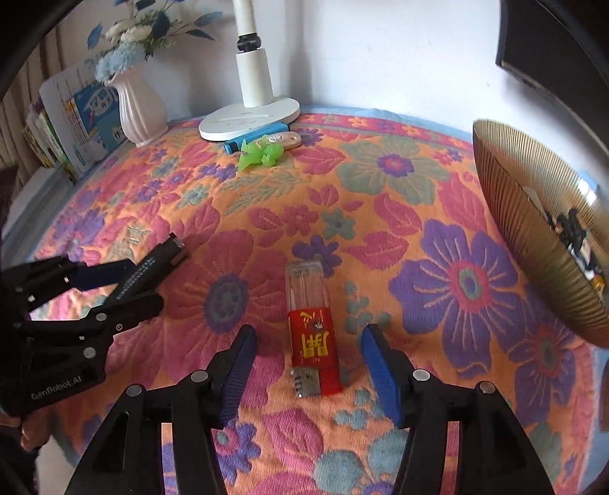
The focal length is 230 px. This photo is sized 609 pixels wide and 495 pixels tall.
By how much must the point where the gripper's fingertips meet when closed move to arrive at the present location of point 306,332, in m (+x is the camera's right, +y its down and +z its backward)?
(-0.001, -0.005, 0.017)

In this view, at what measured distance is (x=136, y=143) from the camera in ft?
1.010

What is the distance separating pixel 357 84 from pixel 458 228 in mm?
321

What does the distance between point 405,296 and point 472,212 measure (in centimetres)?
11.8

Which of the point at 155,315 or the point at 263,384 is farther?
the point at 155,315

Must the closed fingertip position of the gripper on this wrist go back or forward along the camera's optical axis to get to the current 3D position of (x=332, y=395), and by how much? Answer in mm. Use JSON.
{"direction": "back", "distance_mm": 27}

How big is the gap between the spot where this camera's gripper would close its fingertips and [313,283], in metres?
0.029

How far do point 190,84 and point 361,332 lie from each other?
1.778 feet

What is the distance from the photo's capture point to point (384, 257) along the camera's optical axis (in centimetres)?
14.6

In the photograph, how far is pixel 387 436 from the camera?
87 mm

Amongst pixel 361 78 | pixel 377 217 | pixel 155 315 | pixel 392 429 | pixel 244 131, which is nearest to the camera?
pixel 392 429

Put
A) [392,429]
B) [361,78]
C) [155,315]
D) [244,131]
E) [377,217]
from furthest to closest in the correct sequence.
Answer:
[361,78] > [244,131] > [377,217] > [155,315] > [392,429]

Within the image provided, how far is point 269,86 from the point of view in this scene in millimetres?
280

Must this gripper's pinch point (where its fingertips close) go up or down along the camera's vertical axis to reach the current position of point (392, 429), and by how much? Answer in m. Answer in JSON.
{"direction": "down", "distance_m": 0.042}

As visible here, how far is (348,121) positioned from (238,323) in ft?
0.935

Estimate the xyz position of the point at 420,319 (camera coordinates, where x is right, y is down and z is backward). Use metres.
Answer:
(0.065, 0.029, -0.121)

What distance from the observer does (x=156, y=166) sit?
0.245 metres

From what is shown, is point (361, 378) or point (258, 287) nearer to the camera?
point (361, 378)

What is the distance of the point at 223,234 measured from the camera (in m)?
0.165

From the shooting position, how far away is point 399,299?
0.129 meters

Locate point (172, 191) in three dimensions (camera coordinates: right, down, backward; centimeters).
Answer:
(-13.9, -8.0, -20.6)

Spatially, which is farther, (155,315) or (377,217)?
(377,217)

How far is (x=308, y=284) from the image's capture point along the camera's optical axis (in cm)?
13.8

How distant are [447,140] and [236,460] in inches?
15.59

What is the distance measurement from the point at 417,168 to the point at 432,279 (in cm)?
13.5

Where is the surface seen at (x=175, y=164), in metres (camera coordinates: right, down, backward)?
(-0.165, -0.130, -0.240)

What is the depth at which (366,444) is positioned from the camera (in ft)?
0.284
